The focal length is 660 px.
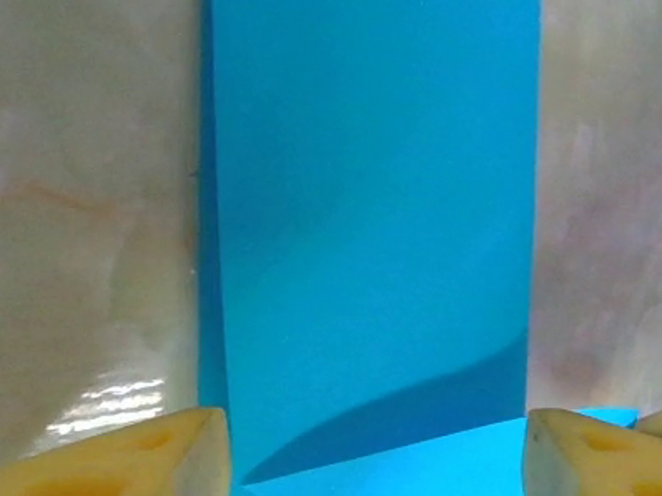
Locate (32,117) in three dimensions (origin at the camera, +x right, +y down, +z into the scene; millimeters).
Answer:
(-40, -18, 88)

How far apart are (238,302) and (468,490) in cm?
8.2

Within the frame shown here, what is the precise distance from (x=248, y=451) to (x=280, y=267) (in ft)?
0.107

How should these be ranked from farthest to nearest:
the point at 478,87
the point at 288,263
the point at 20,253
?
the point at 478,87 → the point at 288,263 → the point at 20,253

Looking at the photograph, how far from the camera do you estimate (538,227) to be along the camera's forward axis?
188 mm

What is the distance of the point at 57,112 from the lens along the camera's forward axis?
0.295 ft

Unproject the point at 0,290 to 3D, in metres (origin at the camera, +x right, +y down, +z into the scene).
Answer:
(-0.045, 0.006, 0.091)

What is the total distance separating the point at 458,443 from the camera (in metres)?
0.152

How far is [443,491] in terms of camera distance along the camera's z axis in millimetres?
152

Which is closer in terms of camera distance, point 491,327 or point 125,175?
point 125,175

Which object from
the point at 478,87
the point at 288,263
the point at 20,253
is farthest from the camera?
the point at 478,87

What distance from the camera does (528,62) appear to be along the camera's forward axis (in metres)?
0.152

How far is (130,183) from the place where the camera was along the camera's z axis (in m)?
0.100

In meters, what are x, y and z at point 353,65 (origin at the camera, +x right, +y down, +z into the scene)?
(0.004, -0.034, 0.118)

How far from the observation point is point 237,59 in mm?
104

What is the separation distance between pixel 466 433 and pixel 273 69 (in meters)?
0.095

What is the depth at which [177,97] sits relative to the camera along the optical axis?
0.332 feet

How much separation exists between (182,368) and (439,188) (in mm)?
63

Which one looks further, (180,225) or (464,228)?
(464,228)

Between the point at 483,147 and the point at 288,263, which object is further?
the point at 483,147

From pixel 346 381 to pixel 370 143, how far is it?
0.151 ft

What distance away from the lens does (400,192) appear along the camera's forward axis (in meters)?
0.130
